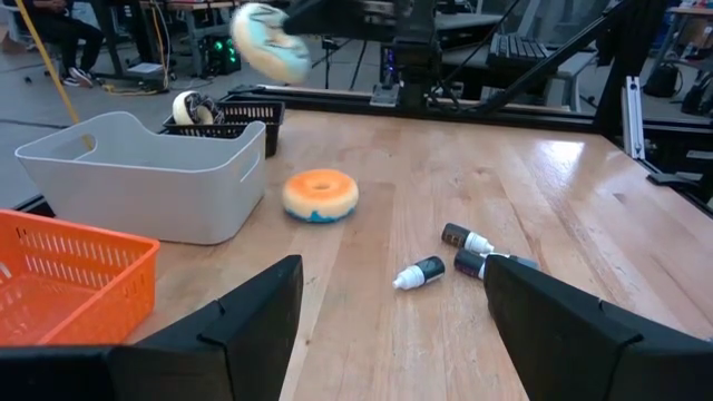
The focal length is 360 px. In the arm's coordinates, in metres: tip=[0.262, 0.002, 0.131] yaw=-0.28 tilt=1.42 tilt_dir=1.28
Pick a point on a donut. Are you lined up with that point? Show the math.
Donut: pixel (320, 193)
Where the gripper would land if lowered straight down: below the picture
Offset right in the picture ~ -0.045 m
Offset up in the picture ~ 0.248 m
Picture right, in the arm's axes = (cos(yaw), sin(yaw)) = (cos(-0.28), sin(-0.28)) = (0.961, -0.276)
Picture up, in the arm's axes = (-sin(yaw), cos(yaw)) = (0.276, 0.961)
Move = offset right * picture right + offset up * picture up = -0.045 * (0.961, -0.276) + 0.248 * (0.276, 0.961) = (0.025, 0.251) m
Target = tip + move = (0.262, 0.002) + (0.025, 0.251) = (0.287, 0.253) m
Length of the move = sqrt(0.025**2 + 0.251**2) = 0.252 m
Lined up (within 0.02 m)? 0.252 >= 0.02, so no
